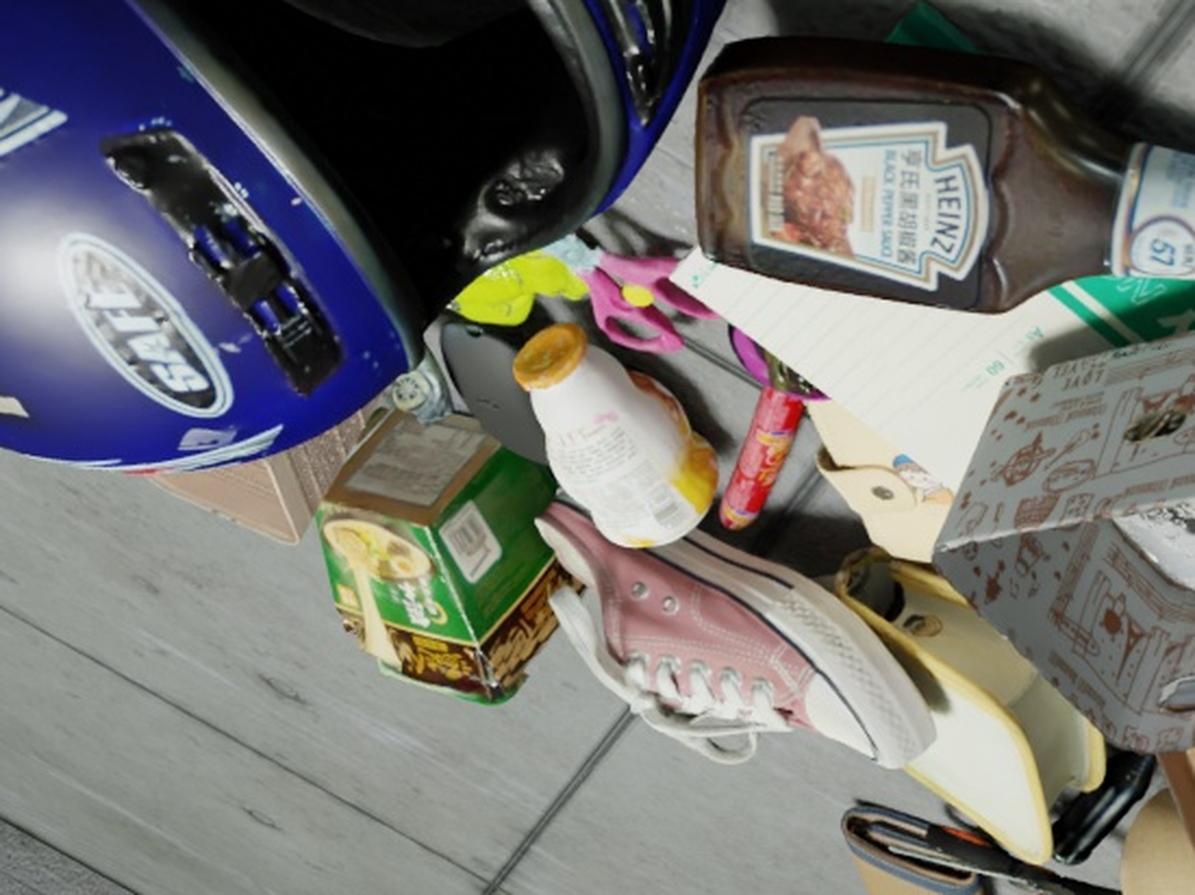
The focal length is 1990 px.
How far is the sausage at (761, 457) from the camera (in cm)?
87.3
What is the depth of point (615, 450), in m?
0.841
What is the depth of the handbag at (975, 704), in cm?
94.9
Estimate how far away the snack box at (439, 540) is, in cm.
100.8
